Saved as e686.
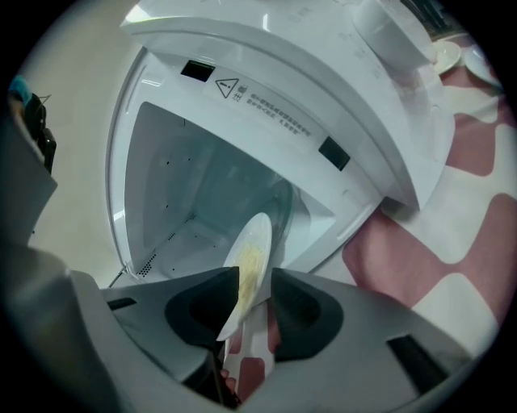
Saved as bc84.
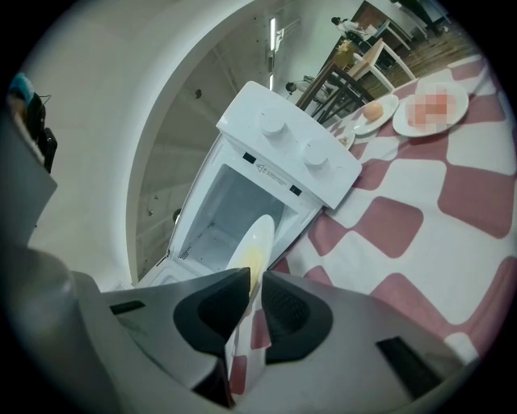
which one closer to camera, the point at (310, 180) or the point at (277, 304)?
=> The point at (277, 304)
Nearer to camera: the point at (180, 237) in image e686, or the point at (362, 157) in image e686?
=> The point at (362, 157) in image e686
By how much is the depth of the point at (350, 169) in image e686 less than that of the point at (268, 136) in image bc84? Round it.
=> 9 cm
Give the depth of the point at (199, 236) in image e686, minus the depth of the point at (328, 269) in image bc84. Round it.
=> 19 cm
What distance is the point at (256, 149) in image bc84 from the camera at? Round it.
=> 17 cm
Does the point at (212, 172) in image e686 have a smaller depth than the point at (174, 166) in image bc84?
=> Yes
